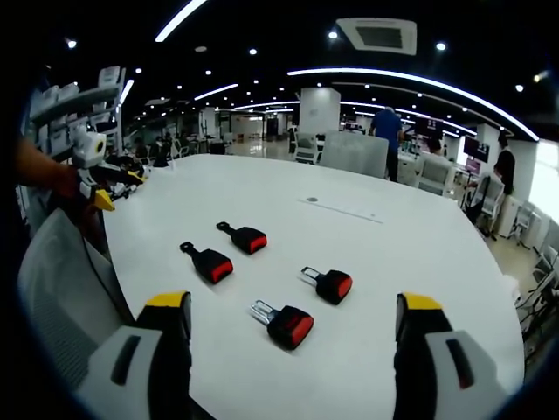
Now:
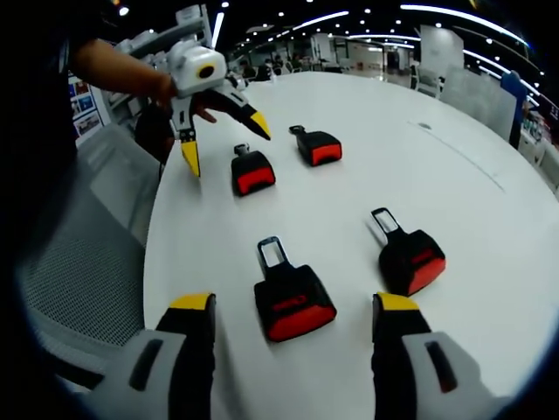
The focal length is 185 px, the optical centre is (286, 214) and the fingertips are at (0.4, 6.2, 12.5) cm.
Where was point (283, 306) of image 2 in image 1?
[291, 324]
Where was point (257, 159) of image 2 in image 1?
[216, 256]
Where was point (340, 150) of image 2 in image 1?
[265, 238]
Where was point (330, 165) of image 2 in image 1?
[261, 250]
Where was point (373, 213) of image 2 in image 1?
[302, 271]
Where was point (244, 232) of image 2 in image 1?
[231, 305]
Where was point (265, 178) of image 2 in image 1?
[227, 268]
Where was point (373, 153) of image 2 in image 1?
[284, 234]
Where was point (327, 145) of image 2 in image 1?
[258, 238]
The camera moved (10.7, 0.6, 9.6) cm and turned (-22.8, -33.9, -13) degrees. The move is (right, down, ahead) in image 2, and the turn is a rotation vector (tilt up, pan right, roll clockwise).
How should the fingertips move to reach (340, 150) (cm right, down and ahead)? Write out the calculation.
In image 1: (265, 238)
Lens distortion: too large to triangulate
Depth ≈ 23.5 cm
Right of the camera ≈ 7.4 cm
Down from the camera ≈ -8.8 cm
From the fingertips = (right, down, depth) - fingertips = (7.4, -8.8, 23.5) - (0.4, 6.2, 12.5) = (7.0, -15.0, 11.0) cm
Between the fingers? no
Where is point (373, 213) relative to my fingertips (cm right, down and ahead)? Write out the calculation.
In image 1: (302, 271)
Lens distortion: too large to triangulate
Depth ≈ 16.4 cm
Right of the camera ≈ 8.4 cm
Down from the camera ≈ -0.1 cm
From the fingertips = (right, down, depth) - fingertips = (8.4, -0.1, 16.4) - (0.4, 6.2, 12.5) = (8.0, -6.3, 3.9) cm
Between the fingers? no
